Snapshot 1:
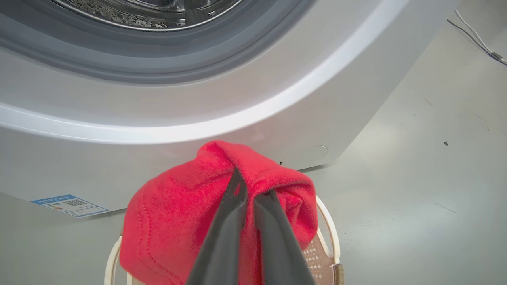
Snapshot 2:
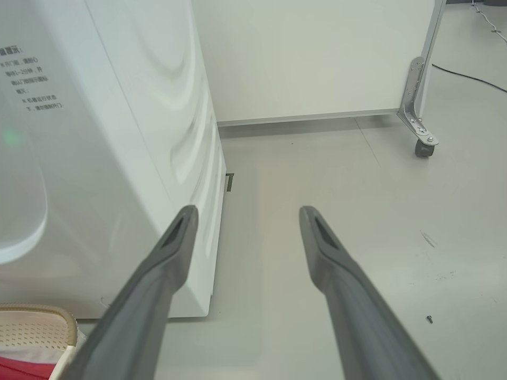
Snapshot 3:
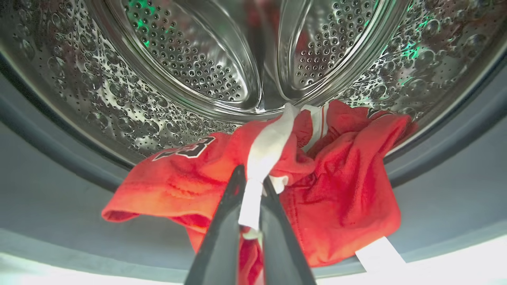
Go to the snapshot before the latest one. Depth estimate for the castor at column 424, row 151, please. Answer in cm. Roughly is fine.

81

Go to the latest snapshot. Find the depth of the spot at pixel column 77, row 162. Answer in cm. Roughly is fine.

14

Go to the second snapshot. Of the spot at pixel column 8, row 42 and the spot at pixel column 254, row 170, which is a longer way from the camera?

spot at pixel column 254, row 170

